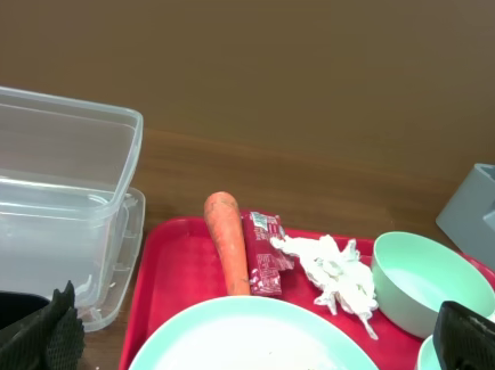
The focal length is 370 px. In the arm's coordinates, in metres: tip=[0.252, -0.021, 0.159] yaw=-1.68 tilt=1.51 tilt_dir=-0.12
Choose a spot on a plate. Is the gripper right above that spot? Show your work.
Plate: pixel (234, 348)
Spot straight below the gripper: below the image
Gap right in the image: about 0.022 m
Gap up in the image: about 0.117 m
Image right, in the arm's axes = (cos(yaw), sin(yaw)) = (cos(-1.68), sin(-1.68)) = (-0.109, -0.994)
Image up, in the arm's axes = (-sin(yaw), cos(yaw)) = (0.994, -0.109)
Move = gap right * image right + gap up * image up = 0.022 * (-0.109, -0.994) + 0.117 * (0.994, -0.109) = (0.114, -0.035) m
Target = tip + move = (0.252, -0.021) + (0.114, -0.035) = (0.366, -0.056) m
Length of the move = sqrt(0.114^2 + (-0.035)^2) = 0.119 m
Lined up (within 0.02 m)? 0.119 >= 0.02, so no
